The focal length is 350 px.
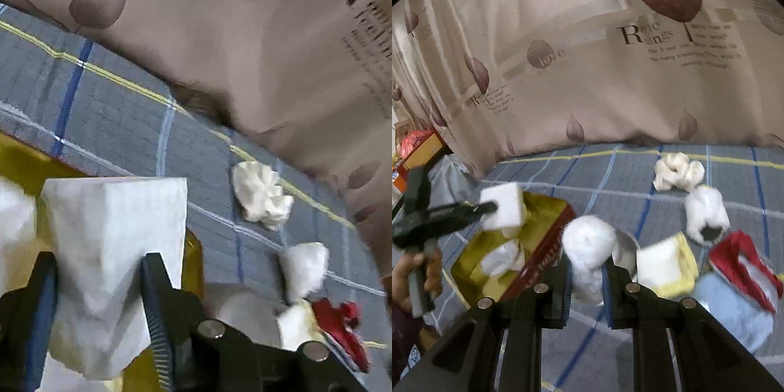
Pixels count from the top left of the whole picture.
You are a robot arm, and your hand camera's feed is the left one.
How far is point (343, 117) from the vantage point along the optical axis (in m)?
0.456

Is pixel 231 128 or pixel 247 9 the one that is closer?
pixel 247 9

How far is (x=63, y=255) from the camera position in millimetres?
111

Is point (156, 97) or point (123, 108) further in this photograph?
point (156, 97)

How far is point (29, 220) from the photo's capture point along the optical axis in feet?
0.500

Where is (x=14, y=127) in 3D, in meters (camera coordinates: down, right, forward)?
(-0.051, -0.134, 0.231)

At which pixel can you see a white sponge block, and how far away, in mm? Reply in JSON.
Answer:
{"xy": [122, 230], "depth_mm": 121}

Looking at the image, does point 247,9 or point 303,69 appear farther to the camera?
point 303,69

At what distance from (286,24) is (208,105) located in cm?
14.1

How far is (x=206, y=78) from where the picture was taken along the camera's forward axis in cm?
39.6

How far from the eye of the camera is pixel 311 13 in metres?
0.347

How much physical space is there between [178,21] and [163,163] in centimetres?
15.2

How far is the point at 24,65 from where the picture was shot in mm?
267

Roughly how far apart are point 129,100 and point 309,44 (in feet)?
0.743

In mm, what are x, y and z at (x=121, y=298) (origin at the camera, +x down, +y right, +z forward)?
(37, -25, 121)

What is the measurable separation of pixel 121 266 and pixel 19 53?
25.0 cm

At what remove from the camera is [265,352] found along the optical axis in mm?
85

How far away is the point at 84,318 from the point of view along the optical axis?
0.113 m
